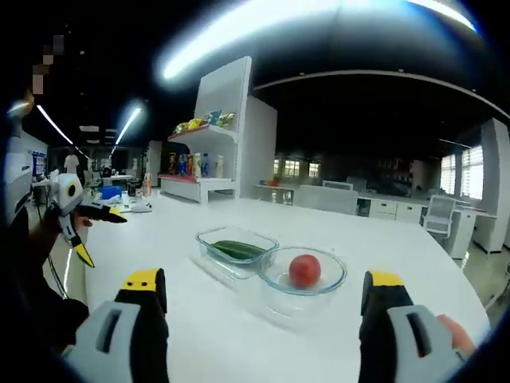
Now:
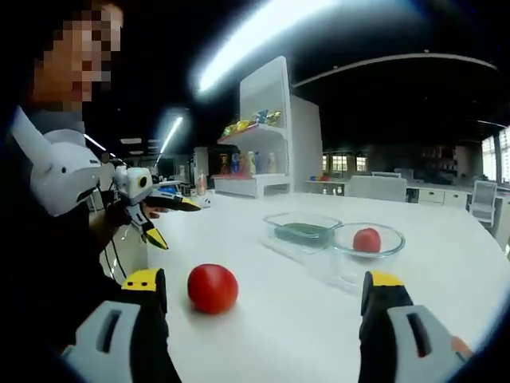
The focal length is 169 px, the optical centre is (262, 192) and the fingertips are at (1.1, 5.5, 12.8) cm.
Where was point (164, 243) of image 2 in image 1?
[90, 261]
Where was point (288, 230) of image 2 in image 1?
[218, 252]
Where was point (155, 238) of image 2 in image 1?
[82, 255]
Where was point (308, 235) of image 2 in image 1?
[239, 261]
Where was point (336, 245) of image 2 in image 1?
[266, 278]
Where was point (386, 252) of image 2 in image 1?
[324, 289]
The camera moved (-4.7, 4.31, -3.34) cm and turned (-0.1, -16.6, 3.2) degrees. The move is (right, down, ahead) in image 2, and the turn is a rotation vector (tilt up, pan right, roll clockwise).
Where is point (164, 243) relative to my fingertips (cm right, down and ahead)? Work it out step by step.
Same point in image 1: (90, 261)
Lens distortion: too large to triangulate
Estimated depth ~ 25.9 cm
Right of the camera ~ -17.9 cm
Down from the camera ~ 9.4 cm
From the fingertips = (right, down, depth) - fingertips = (-17.9, 9.4, 25.9) - (1.1, 5.5, 12.8) = (-19.0, 3.9, 13.1) cm
Between the fingers? no
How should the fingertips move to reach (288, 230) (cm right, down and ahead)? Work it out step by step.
Same point in image 1: (218, 252)
Lens distortion: too large to triangulate
Estimated depth ~ 38.1 cm
Right of the camera ~ 5.8 cm
Down from the camera ~ 8.8 cm
From the fingertips = (right, down, depth) - fingertips = (5.8, 8.8, 38.1) - (1.1, 5.5, 12.8) = (4.7, 3.3, 25.3) cm
Between the fingers? no
